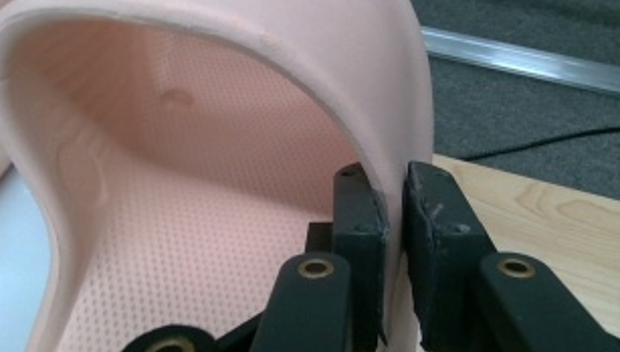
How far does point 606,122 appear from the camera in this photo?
1.00 m

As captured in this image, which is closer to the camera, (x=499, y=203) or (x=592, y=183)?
(x=499, y=203)

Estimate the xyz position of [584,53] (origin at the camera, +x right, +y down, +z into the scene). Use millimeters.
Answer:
(731, -326, 1095)

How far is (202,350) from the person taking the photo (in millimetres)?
59

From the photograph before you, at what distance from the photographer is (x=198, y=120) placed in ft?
0.58

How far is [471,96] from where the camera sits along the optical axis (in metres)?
1.09

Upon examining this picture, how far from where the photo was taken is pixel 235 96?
179 millimetres

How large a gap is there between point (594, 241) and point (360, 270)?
0.957 feet

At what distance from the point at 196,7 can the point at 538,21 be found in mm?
1326

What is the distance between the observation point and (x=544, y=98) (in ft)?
3.45

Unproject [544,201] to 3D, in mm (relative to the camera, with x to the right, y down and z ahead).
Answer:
(175, 19, 311)

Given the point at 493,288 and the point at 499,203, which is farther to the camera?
the point at 499,203

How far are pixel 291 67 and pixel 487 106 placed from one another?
3.594 feet

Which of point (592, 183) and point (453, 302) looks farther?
point (592, 183)

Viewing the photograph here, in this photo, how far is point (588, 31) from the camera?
1.12 metres

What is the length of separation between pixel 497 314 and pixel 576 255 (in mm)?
284

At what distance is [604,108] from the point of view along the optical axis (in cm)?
101.3
